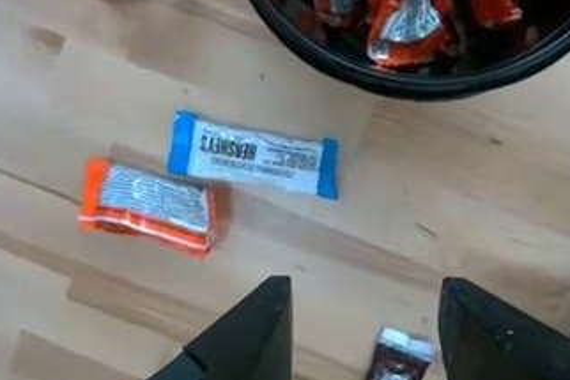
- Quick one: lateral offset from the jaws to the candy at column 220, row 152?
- About 0.067 m to the left, I think.
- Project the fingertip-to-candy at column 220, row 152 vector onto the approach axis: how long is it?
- Approx. 0.202 m.
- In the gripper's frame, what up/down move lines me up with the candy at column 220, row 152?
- It's 0.022 m down in the gripper's frame.
